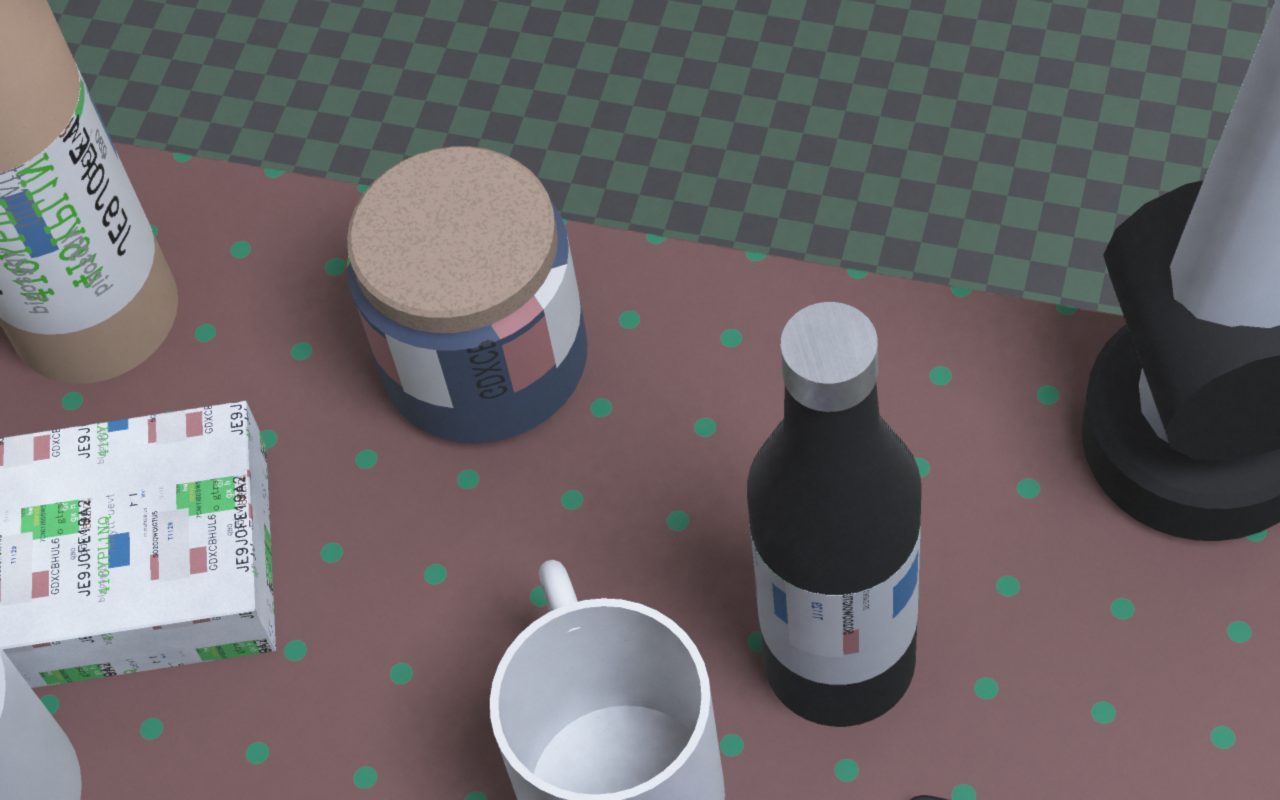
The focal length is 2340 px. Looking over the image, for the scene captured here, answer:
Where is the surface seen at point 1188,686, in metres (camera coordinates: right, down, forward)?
(0.212, 0.111, 0.905)

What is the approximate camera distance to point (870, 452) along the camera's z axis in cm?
76.5

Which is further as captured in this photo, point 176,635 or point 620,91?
point 620,91

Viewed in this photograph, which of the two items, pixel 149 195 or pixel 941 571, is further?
pixel 149 195

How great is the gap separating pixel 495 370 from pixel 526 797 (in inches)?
7.33

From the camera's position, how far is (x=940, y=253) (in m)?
1.757

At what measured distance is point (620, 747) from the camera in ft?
2.978

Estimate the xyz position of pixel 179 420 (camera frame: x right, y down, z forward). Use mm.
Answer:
(-189, 8, 962)

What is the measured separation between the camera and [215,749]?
3.040ft

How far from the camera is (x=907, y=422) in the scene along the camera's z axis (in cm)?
97.6

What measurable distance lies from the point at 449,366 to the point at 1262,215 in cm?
32.2

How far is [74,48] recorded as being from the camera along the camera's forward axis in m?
1.936

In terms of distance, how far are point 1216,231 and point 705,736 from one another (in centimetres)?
25.0

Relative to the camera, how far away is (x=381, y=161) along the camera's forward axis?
1848 mm

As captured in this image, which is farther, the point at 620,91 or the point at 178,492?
the point at 620,91

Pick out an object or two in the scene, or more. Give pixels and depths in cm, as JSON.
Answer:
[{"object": "mug", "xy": [604, 704], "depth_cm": 91.4}, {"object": "bottle", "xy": [835, 529], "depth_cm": 78.1}]

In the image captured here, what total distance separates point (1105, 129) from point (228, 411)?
3.330 ft

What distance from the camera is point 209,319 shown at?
1.034 metres
